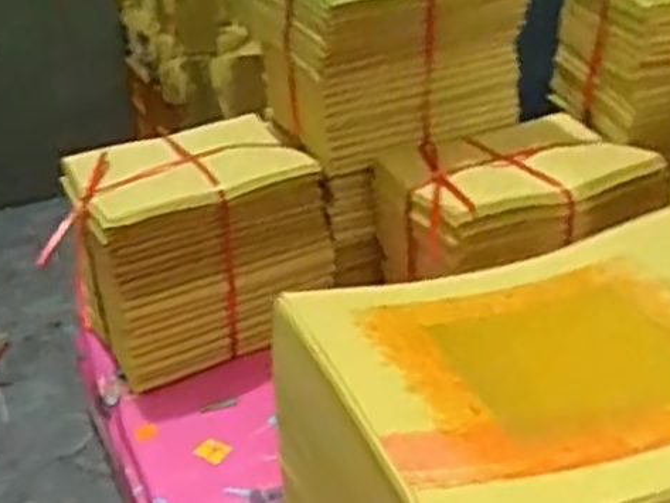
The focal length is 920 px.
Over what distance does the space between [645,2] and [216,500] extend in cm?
40.9

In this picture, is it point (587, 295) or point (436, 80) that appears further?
point (436, 80)

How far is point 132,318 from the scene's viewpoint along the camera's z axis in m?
0.621

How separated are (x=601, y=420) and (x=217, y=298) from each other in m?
0.335

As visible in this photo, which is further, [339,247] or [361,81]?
[339,247]

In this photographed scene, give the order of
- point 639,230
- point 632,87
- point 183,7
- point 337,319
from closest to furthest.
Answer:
point 337,319 → point 639,230 → point 632,87 → point 183,7

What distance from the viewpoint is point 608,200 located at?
1.999 feet

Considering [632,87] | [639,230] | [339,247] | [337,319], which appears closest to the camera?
[337,319]

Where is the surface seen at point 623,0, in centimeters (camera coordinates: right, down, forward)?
(19.4, -16.9, 62.1)

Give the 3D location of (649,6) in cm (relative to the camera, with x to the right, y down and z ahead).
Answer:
(19.8, -15.4, 58.0)

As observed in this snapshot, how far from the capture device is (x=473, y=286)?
1.481 ft

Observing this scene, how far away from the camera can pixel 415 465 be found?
1.073 feet

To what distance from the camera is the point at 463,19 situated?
0.630 m

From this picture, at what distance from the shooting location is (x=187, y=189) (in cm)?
62.7

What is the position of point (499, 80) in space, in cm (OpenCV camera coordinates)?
(11.9, -12.5, 66.9)

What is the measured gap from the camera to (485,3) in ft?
2.072

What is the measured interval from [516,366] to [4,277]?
188.0 centimetres

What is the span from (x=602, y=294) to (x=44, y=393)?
4.963 feet

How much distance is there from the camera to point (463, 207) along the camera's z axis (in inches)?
22.59

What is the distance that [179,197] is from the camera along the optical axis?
612mm

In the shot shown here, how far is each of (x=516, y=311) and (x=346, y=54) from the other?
24.1 centimetres

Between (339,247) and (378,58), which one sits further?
(339,247)

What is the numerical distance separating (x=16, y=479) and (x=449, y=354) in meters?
1.439
